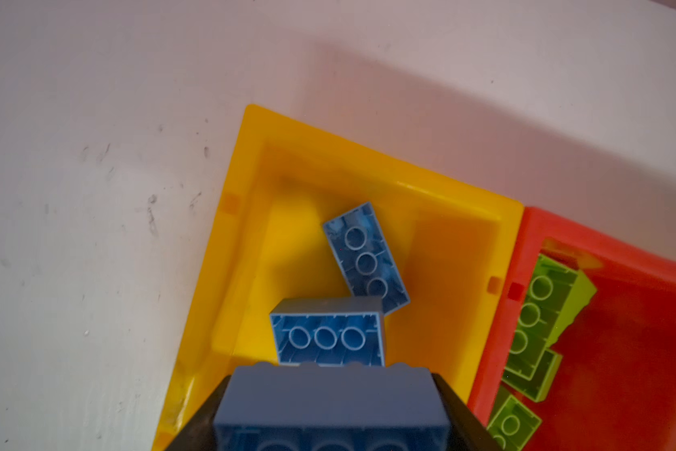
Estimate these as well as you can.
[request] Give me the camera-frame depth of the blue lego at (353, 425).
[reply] 2.8 inches
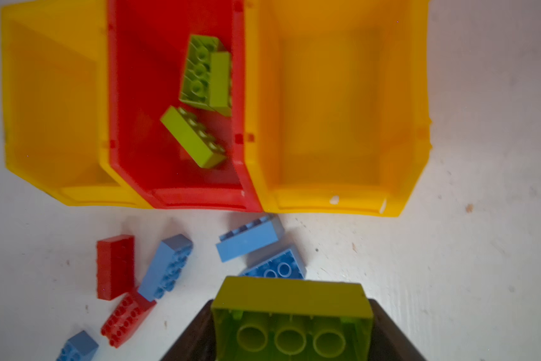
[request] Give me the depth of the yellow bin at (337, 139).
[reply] 8.5 inches
